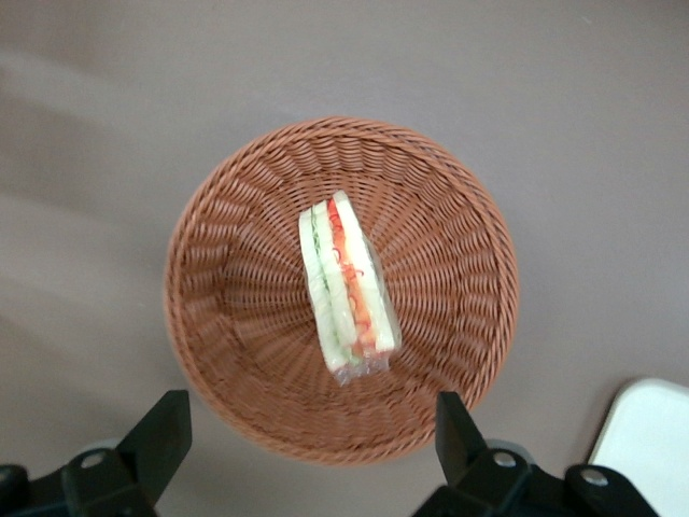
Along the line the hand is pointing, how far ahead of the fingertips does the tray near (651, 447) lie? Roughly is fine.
23 cm
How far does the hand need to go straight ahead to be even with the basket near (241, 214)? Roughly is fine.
22 cm
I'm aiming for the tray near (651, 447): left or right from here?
right
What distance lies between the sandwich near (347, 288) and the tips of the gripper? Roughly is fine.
14 cm
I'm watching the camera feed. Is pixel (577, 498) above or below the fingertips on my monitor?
below
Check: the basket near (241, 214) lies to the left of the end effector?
yep
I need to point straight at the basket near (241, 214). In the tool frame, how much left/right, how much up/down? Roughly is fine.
left 8 cm, up 6 cm
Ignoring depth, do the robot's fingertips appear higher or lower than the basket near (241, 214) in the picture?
lower
